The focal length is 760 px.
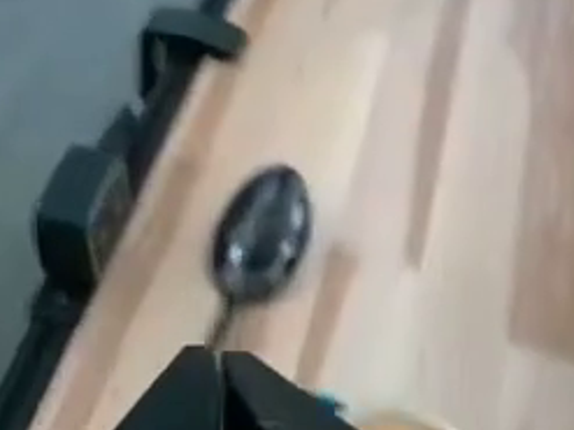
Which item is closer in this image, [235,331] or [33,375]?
[33,375]

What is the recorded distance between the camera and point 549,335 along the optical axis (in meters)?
0.372

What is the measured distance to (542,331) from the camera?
1.226 feet

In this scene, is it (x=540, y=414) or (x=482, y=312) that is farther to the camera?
(x=482, y=312)

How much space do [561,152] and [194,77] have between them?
0.680ft

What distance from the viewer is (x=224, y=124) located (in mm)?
423

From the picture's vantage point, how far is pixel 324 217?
1.291 feet

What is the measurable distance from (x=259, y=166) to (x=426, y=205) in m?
0.088

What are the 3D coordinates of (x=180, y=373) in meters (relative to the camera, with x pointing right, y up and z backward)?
(-0.013, -0.020, -0.092)

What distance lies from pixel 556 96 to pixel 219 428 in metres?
0.440

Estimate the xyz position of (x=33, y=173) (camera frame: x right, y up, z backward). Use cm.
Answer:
(-48.8, 8.2, -140.5)

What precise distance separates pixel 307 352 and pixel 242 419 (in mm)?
265

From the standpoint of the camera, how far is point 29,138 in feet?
4.784

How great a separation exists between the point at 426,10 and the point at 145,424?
475 millimetres

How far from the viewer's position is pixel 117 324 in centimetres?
33.4

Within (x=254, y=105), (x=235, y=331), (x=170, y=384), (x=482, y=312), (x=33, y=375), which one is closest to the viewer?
(x=170, y=384)

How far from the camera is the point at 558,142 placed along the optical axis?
1.492ft

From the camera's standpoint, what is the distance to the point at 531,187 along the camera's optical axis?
1.413ft

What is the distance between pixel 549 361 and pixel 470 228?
7.6cm

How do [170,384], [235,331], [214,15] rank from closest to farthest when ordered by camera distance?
[170,384], [235,331], [214,15]

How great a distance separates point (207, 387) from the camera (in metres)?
0.088

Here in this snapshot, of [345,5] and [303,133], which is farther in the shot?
[345,5]

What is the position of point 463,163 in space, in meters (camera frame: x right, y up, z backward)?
(0.092, 0.027, -0.433)
